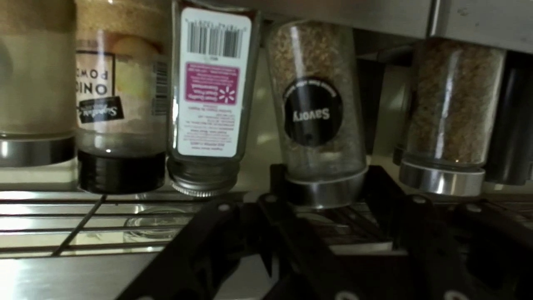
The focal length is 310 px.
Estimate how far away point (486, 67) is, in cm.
15.3
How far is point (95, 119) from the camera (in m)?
0.14
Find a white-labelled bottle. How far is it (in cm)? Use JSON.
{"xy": [210, 83], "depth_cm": 14.4}
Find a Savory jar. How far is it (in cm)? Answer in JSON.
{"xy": [314, 104], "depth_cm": 14.2}
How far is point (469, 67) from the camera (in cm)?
15.3
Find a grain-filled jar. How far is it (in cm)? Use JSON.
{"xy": [456, 104], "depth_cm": 15.8}
